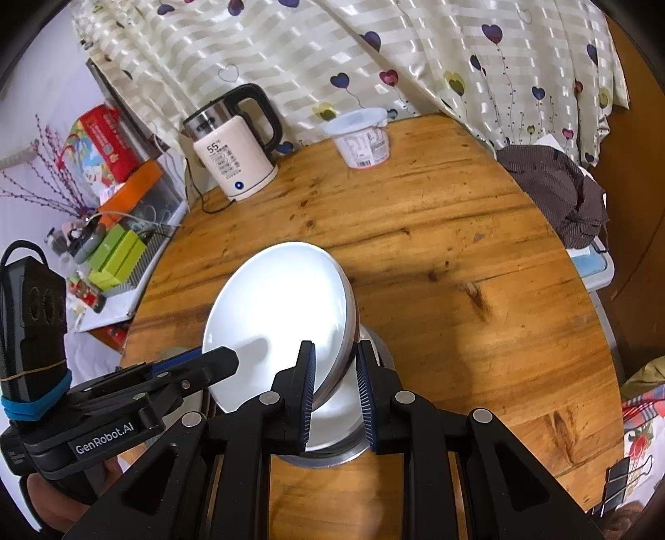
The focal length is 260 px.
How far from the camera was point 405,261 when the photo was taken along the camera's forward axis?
0.28 metres

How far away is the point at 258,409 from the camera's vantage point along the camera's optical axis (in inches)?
2.83

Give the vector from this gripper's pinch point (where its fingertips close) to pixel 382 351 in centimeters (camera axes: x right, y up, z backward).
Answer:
(3.7, -1.7, -5.8)

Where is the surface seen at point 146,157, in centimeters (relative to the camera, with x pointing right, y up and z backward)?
(-65.9, 44.3, -65.2)

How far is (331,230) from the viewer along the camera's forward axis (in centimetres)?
35.6

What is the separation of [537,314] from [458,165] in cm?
27.4

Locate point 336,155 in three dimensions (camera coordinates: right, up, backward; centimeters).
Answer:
(0.9, 27.8, -51.2)

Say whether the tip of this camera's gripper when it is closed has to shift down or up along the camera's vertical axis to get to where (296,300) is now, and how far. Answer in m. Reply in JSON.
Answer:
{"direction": "up", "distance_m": 0.024}

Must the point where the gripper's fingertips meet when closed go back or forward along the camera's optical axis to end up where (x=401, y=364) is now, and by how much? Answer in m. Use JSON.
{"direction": "forward", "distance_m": 0.084}

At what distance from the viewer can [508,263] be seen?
22.4 cm

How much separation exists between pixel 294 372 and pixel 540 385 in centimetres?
20.3

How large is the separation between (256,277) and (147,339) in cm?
38.3

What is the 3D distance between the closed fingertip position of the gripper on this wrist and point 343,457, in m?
0.09

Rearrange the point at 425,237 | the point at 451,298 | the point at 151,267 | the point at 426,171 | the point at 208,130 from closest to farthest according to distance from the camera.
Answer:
the point at 451,298 < the point at 425,237 < the point at 426,171 < the point at 208,130 < the point at 151,267

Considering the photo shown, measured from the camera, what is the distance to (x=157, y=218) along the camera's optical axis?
69.3 cm

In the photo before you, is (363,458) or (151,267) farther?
(151,267)

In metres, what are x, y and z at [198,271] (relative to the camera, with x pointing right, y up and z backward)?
(-0.253, 0.019, -0.438)

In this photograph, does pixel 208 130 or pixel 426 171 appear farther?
pixel 208 130

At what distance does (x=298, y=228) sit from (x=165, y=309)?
30.3 centimetres

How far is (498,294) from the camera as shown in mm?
211

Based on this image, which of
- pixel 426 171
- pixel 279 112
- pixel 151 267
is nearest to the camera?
pixel 426 171

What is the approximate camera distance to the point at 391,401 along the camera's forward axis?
0.08 meters

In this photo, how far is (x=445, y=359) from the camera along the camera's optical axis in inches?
7.88

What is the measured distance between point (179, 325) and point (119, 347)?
0.96 metres

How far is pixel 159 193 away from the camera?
698 millimetres

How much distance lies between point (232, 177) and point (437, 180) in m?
0.42

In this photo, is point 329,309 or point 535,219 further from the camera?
point 535,219
